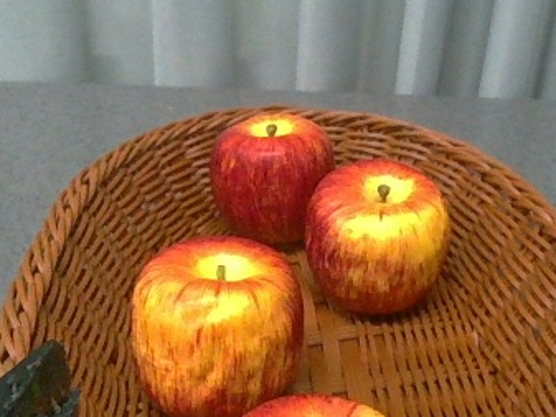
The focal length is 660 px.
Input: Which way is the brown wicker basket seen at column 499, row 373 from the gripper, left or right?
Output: right
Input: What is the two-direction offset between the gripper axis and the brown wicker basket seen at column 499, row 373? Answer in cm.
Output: right by 9.2 / down by 14.2
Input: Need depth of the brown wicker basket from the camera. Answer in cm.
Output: 29.4
